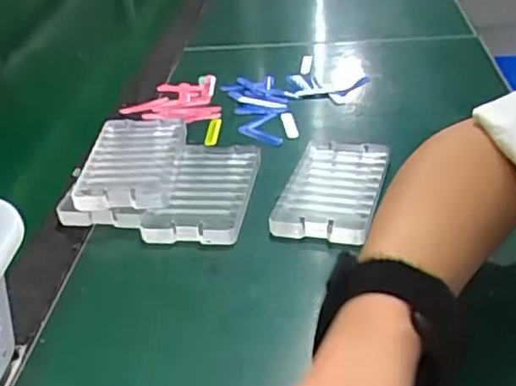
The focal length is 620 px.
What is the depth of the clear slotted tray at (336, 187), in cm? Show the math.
Endpoints: (271, 233), (388, 148)
True size ≈ 10.6 cm
Size in the image = √((388 − 271)² + (233 − 148)²) = 145 px
Distance = focal length × true size / size in the image = 620 × 10.6 / 145 = 45.3 cm
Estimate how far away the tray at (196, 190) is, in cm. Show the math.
Endpoints: (144, 241), (260, 150)
True size ≈ 11.0 cm
Size in the image = √((260 − 144)² + (241 − 150)²) = 147 px
Distance = focal length × true size / size in the image = 620 × 11.0 / 147 = 46.4 cm
